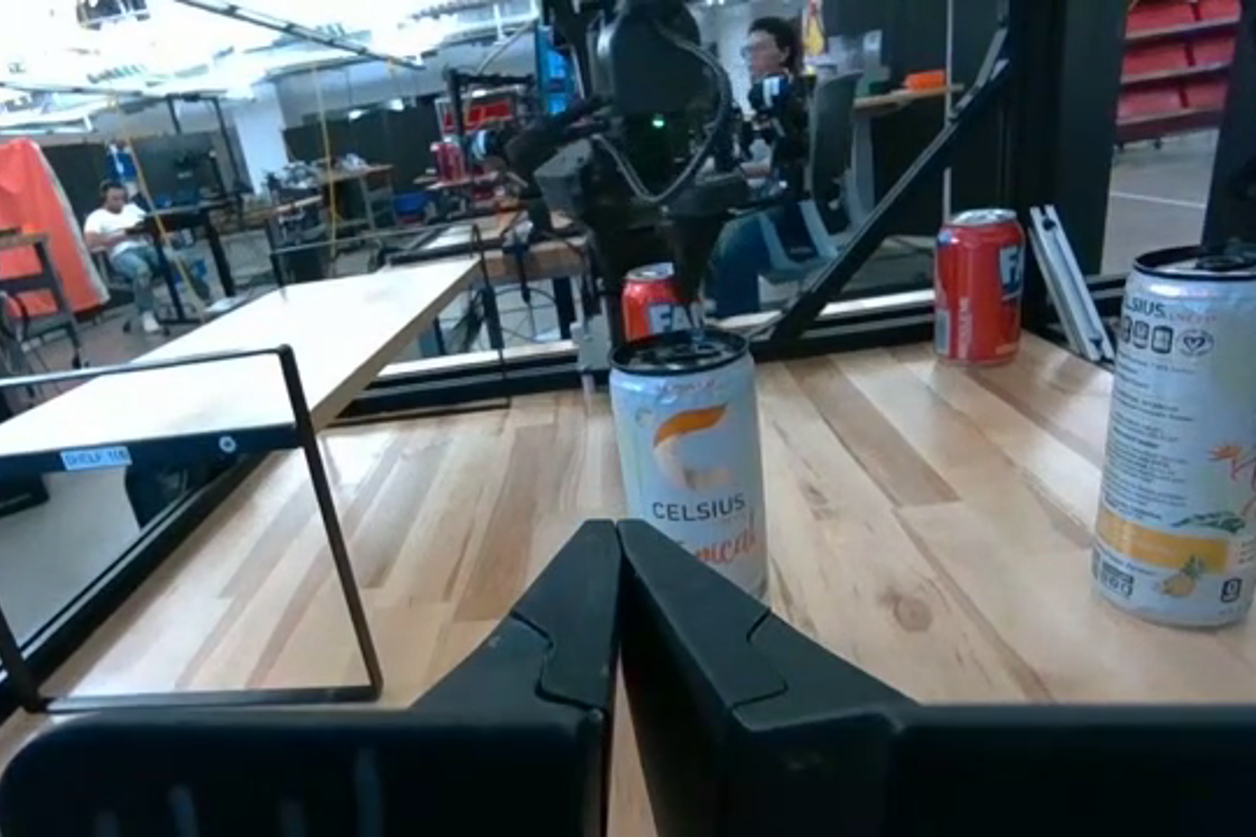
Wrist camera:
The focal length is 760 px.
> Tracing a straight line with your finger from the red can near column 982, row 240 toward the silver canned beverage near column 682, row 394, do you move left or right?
left
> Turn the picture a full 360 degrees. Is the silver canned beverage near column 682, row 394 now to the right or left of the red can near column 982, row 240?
left
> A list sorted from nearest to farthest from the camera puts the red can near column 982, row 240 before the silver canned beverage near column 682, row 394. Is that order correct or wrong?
wrong
